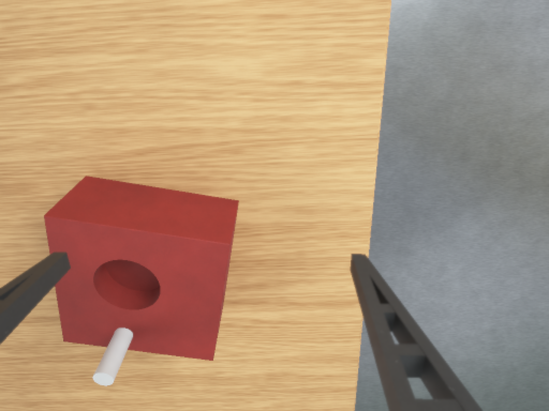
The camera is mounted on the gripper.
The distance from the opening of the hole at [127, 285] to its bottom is 17mm.
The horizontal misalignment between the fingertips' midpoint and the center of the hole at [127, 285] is 114mm.
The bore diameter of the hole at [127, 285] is 41mm.
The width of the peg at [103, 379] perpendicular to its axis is 12mm.
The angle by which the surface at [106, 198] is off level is 90°.
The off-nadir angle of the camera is 30°.
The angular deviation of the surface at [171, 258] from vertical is 90°.
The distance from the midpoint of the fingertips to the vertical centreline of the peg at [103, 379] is 155mm.
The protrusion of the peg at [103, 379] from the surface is 33mm.
